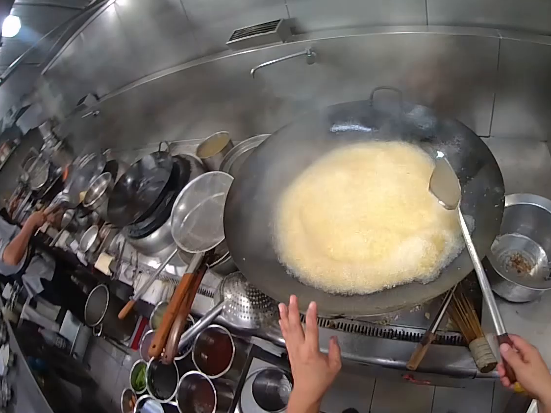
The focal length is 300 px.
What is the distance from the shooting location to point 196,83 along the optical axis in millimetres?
1555

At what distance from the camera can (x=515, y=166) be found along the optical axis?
0.857 m

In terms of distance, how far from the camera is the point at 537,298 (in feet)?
1.825

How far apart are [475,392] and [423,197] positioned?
2.731 ft

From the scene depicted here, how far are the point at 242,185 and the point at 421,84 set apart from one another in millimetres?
585

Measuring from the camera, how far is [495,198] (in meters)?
0.554

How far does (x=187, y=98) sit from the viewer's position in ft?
5.497

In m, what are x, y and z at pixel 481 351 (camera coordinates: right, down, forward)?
(0.455, 0.352, 0.524)

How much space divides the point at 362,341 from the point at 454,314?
260 millimetres

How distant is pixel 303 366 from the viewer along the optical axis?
0.452m

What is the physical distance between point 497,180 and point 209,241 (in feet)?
2.758

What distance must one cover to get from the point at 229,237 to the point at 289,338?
31.6 cm

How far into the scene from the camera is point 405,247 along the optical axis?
0.670 metres

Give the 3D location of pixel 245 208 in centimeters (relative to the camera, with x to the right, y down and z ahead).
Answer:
(-7.6, 0.6, 76.7)

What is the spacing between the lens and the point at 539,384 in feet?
0.885

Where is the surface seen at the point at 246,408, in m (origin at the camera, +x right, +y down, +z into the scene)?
(-0.200, 0.888, 1.152)

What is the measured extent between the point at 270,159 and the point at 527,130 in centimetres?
99.4

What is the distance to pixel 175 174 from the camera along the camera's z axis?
4.465ft
